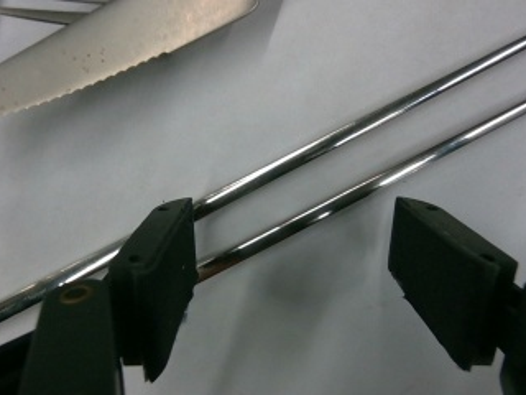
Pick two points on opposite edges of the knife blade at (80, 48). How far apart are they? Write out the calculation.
Physical span ~ 1.5 cm
Edges: (71, 26), (95, 83)
Span in pixels = sqrt((95 - 71)**2 + (83 - 26)**2) = 62 px
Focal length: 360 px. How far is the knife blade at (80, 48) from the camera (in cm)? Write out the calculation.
Depth = focal length * physical span / span in pixels = 360 * 1.5 / 62 = 8.7 cm
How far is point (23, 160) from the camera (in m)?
0.114
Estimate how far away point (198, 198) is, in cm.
11.5
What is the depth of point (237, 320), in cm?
11.9
